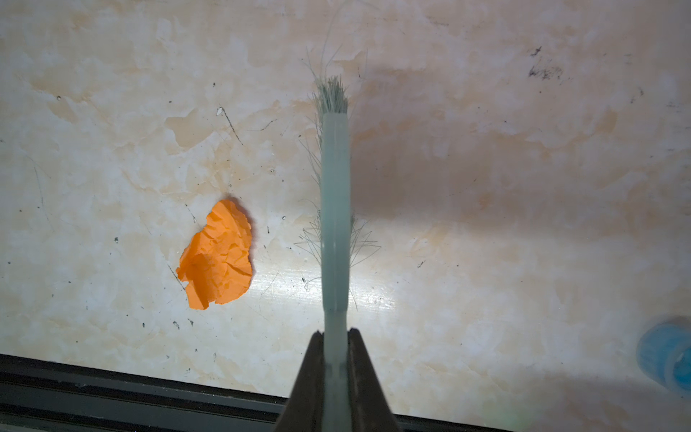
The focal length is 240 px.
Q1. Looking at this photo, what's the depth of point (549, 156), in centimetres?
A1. 20.0 cm.

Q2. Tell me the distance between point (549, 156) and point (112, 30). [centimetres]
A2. 38.2 cm.

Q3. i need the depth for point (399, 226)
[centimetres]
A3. 20.9 cm.

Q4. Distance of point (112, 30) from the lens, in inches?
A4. 8.1 in.

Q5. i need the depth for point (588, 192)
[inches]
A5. 7.9 in.

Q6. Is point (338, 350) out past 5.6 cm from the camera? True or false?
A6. True.

